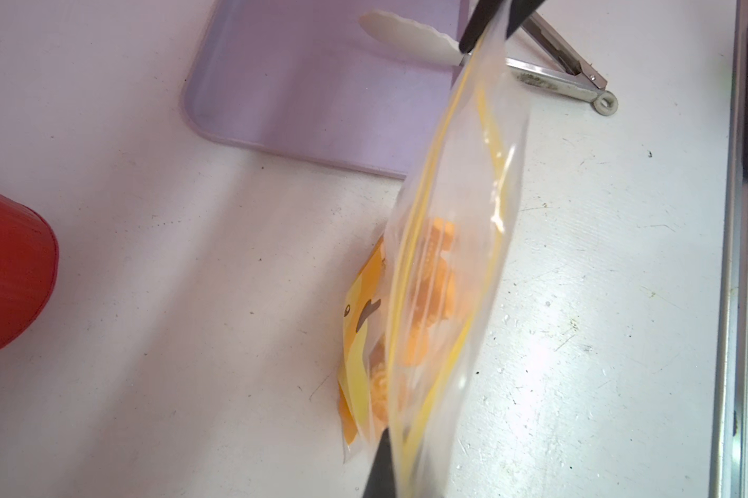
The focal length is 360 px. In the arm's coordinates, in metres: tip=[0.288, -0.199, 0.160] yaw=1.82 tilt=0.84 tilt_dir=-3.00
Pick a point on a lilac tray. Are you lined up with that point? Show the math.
Lilac tray: at (297, 88)
Where the gripper would land if lowered vertically: (373, 416)
Error right in the image: about -0.070 m
Error up in the image: about 0.244 m
Image right, in the arm's axes = (cos(yaw), sin(yaw)) = (cos(1.82), sin(1.82)) = (-0.247, 0.969)
Image up, in the arm's axes = (-sin(yaw), cos(yaw)) = (-0.969, -0.247)
Move = error right * image right + error up * image up = -0.070 * (-0.247, 0.969) + 0.244 * (-0.969, -0.247) = (-0.219, -0.128) m
Goal = tip + move = (0.288, -0.199) + (-0.219, -0.128) = (0.069, -0.327) m
Distance to move = sqrt((-0.219)^2 + (-0.128)^2) = 0.254 m
Lined up (within 0.02 m)? 0.254 >= 0.02, so no
